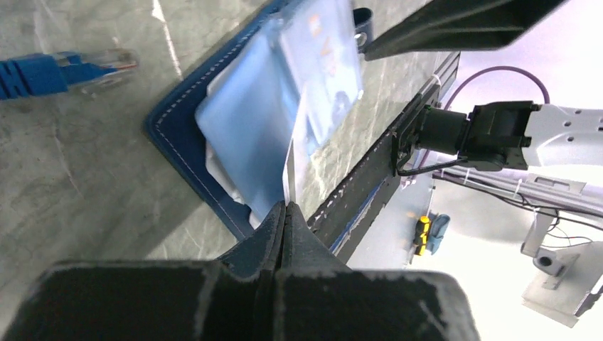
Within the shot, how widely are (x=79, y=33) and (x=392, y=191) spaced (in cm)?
42.8

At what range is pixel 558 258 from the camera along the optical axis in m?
0.726

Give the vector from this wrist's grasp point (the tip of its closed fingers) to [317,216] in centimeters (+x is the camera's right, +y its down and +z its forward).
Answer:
(2.1, 2.1, 12.2)

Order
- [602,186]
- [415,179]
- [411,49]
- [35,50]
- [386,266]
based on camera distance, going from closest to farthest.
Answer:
1. [35,50]
2. [411,49]
3. [415,179]
4. [386,266]
5. [602,186]

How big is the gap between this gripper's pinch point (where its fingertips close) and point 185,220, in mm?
49

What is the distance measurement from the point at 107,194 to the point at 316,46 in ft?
0.418

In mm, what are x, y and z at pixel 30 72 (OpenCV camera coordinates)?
(-67, -25, 75)

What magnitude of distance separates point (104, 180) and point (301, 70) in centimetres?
11.1

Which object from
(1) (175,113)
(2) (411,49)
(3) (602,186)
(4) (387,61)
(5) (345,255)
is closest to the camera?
(1) (175,113)

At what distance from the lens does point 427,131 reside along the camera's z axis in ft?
1.455

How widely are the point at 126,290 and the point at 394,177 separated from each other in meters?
0.434

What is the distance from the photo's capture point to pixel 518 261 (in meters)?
1.000

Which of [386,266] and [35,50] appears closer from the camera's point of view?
[35,50]

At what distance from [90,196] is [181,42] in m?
0.067

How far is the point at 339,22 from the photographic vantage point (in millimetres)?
181

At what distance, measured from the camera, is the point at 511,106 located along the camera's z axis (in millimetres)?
386

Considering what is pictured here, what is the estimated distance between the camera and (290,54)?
15.7 cm

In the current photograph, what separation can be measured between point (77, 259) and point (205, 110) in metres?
0.071

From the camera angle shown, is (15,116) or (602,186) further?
(602,186)

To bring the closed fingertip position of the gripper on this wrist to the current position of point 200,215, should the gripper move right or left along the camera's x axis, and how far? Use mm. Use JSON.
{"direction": "left", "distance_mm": 44}

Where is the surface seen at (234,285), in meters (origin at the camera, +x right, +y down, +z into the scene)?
(-0.009, 0.015, 0.041)

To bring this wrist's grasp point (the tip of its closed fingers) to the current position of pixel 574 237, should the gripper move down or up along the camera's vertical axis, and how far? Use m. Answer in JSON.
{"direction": "down", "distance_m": 0.136}

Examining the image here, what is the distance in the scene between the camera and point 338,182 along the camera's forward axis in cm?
28.9

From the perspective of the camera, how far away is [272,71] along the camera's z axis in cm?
15.4

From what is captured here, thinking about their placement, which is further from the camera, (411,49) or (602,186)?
(602,186)

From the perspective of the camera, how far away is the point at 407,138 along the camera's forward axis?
421 mm

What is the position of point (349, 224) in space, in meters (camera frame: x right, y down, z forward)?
(0.054, 0.057, 0.341)
